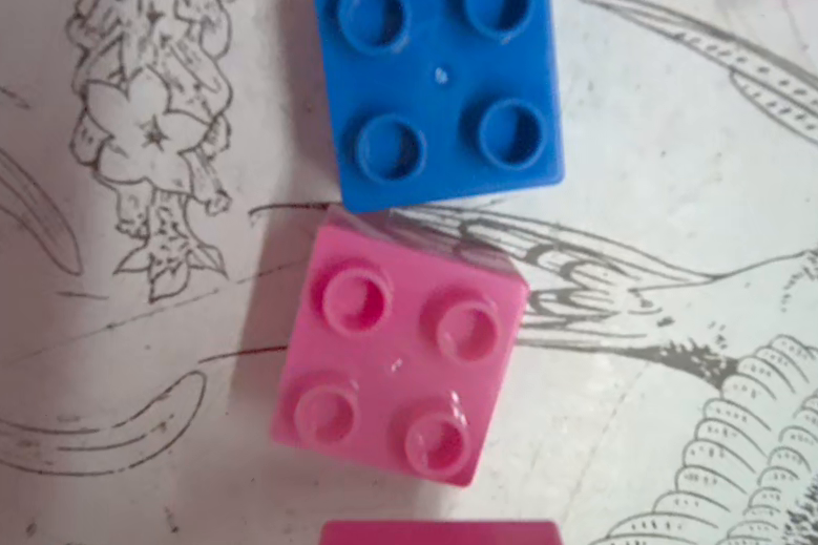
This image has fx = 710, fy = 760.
(1) narrower than 6 cm, the pink square at (405, 328)? Write 1 for yes and 0 for no.
Solution: 1
(2) Let me check the distance from the pink square at (405, 328) to the blue brick at (433, 22). (Unit: centimetres)
Solution: 4.0
(3) From this vantage point, how far off is the pink square at (405, 328), in centimetres?
Solution: 10.3
(4) From the camera, how far is the blue brick at (433, 22), in centimetres?
Solution: 9.5
